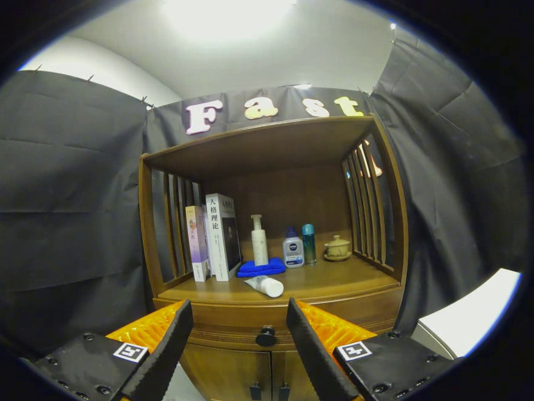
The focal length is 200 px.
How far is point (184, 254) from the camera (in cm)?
55.7
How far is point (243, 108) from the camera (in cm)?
120.1
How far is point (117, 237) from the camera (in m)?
0.850
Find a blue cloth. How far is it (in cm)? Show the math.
Position in the image: (250, 271)
Edges: (238, 270), (283, 264)
Span in the image = √((283 − 238)² + (270 − 264)²) = 45 px
Actual span ≈ 12.7 cm
Distance = focal length × actual span ÷ span in the image = 200 × 12.7 ÷ 45 = 56.4 cm
